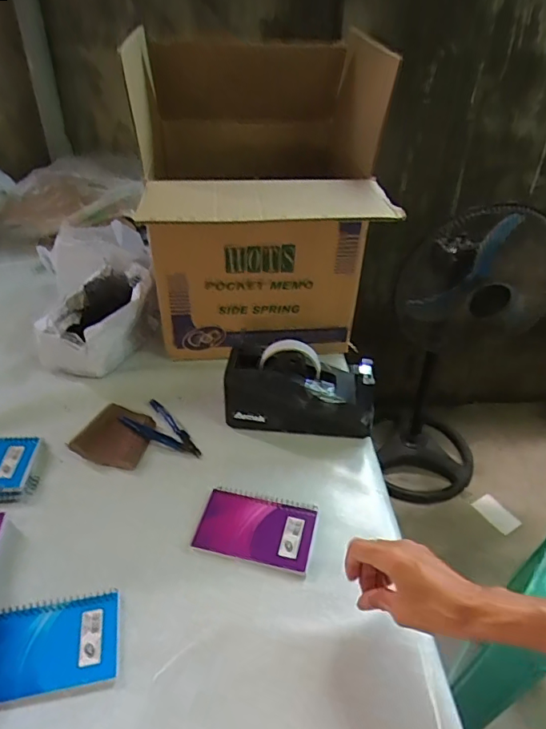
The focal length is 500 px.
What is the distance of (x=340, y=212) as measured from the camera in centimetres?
56.1

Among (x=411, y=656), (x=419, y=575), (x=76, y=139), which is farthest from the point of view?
(x=76, y=139)

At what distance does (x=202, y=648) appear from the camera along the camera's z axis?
477 mm

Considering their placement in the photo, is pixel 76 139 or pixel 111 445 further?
pixel 76 139

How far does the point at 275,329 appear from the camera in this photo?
81.5cm

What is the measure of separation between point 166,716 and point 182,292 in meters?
0.520

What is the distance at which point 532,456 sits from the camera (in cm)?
187.0

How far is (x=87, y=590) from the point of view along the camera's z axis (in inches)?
20.45

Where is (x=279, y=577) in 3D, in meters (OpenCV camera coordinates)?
(0.007, 0.225, 0.532)

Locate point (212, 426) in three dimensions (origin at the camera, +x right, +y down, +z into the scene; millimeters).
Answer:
(-85, 87, 709)

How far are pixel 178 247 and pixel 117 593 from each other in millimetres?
439

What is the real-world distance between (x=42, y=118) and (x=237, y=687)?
59.09 inches

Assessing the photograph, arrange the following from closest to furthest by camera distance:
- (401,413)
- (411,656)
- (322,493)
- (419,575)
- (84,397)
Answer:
(419,575), (411,656), (322,493), (84,397), (401,413)

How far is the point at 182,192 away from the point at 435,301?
2.896 ft

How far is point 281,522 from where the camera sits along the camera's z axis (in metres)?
0.579

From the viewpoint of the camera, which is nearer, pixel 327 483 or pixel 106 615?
pixel 106 615

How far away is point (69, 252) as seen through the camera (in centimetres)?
86.4

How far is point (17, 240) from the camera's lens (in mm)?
1174

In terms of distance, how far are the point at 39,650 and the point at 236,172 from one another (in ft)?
2.775

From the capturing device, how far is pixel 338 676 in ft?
1.506

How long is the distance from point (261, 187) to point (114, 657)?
1.755ft

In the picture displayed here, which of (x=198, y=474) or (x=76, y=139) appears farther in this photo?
(x=76, y=139)

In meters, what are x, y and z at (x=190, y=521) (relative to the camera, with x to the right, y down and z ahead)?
(-0.096, 0.183, 0.585)
